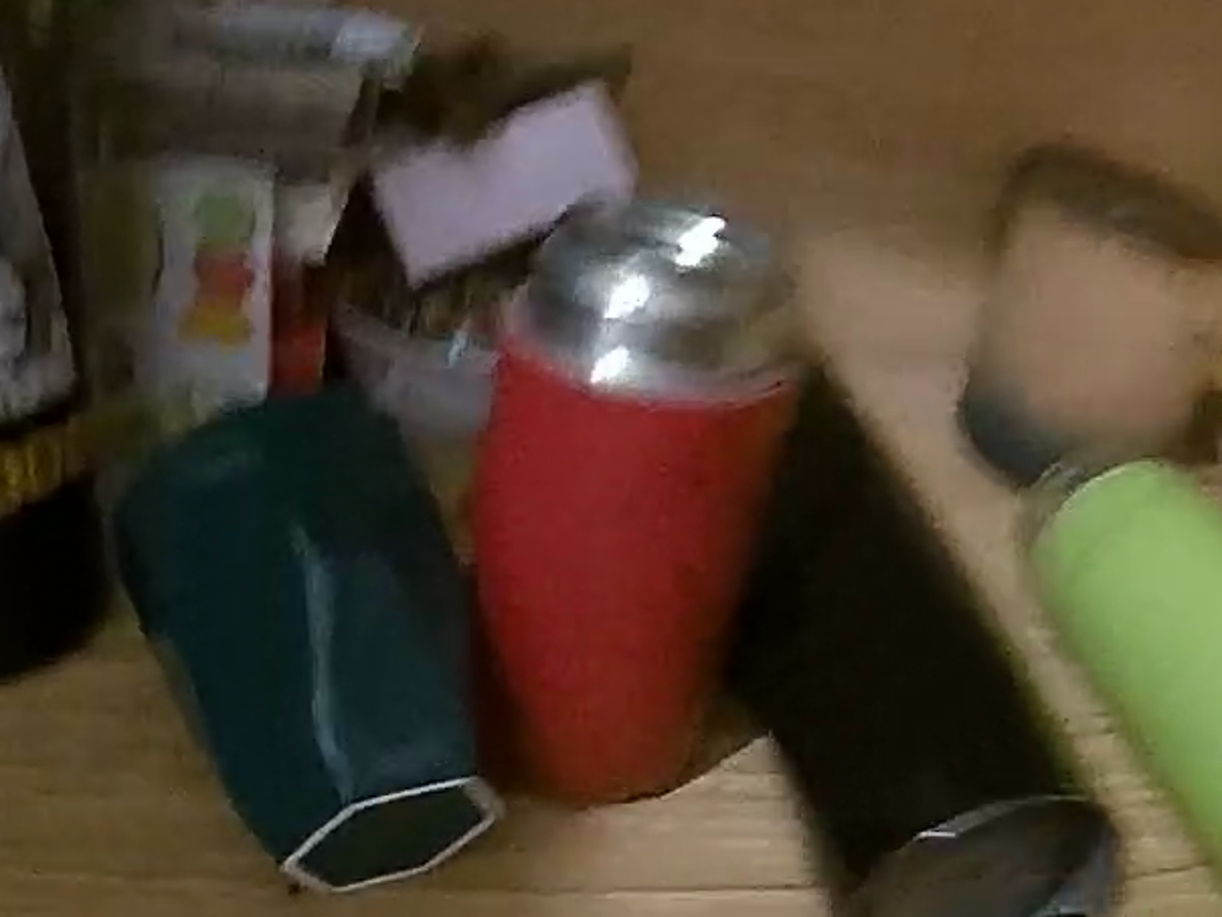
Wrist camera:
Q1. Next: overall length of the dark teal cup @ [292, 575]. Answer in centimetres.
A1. 10.4 centimetres, roughly.

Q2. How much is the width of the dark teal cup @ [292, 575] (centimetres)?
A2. Probably around 6.2 centimetres.

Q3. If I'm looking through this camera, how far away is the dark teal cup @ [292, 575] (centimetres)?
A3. The dark teal cup @ [292, 575] sits about 24.0 centimetres away.

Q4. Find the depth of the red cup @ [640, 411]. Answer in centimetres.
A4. The depth is 22.2 centimetres.

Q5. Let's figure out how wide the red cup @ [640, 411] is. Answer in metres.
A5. 0.058 metres or so.

